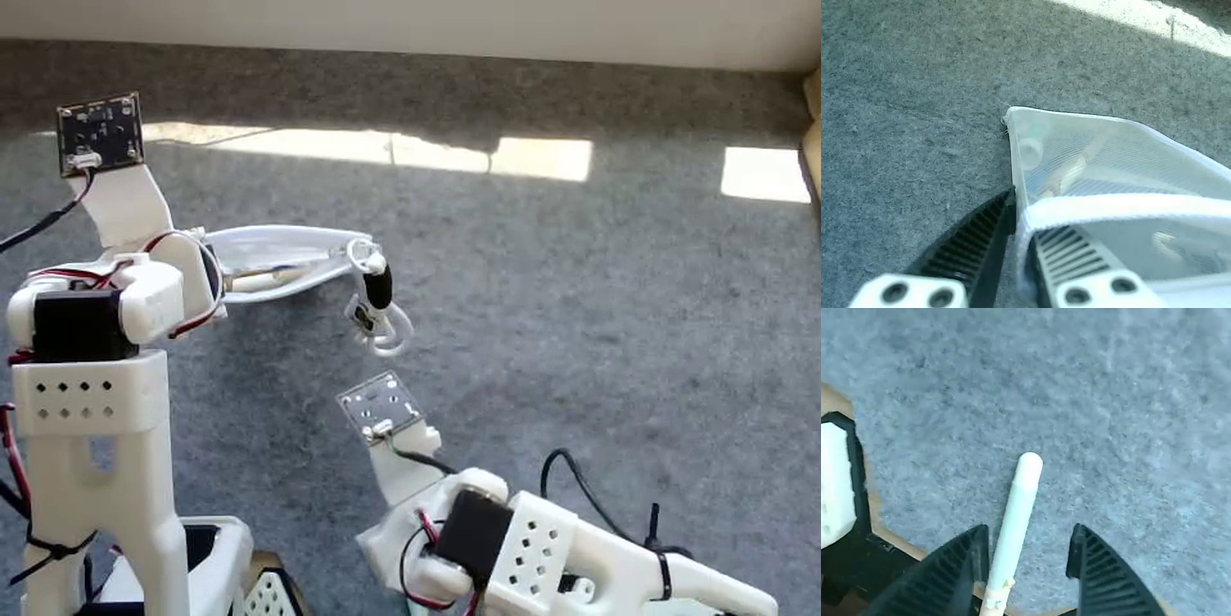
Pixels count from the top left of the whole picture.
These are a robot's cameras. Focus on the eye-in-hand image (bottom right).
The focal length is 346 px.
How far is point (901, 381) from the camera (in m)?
0.16
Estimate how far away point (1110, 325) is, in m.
0.14
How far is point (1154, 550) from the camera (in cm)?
16.7
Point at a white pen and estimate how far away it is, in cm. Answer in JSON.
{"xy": [1015, 510], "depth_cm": 16.2}
